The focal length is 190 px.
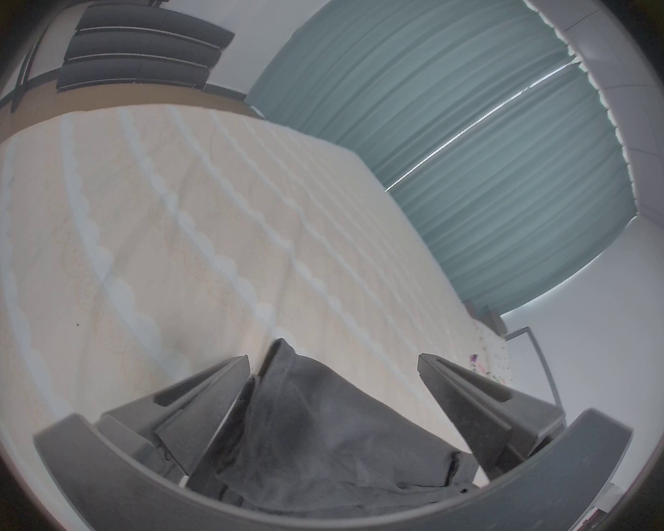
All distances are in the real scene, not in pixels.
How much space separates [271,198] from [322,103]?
1.702 metres

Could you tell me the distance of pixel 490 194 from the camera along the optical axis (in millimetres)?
1132

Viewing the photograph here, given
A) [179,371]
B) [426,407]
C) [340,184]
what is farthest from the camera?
[340,184]

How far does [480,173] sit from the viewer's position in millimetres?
1097

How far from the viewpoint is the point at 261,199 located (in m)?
0.228

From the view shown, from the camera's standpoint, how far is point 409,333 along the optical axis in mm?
326

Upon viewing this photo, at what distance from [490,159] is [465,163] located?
210mm

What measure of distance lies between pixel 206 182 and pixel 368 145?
60.35 inches

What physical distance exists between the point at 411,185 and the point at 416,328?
1.345m

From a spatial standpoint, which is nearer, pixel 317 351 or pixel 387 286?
pixel 317 351

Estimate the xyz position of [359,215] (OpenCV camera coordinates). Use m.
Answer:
(0.070, -0.127, 0.460)

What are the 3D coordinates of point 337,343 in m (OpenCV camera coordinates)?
(0.006, 0.085, 0.194)

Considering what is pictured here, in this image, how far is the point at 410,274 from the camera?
51.0 centimetres

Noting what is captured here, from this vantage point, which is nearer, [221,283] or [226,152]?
[221,283]

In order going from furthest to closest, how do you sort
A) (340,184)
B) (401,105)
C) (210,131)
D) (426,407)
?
1. (401,105)
2. (340,184)
3. (426,407)
4. (210,131)

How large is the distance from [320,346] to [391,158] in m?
1.564

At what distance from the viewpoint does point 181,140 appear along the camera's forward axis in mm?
169

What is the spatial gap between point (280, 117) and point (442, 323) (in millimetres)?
2097

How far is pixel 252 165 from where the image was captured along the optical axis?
0.832 ft

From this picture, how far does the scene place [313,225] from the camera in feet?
0.923

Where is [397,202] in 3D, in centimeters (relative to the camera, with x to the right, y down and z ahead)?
(54.7, -53.0, 145.6)

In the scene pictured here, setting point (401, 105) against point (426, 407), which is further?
point (401, 105)

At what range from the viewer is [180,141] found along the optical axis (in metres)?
0.168
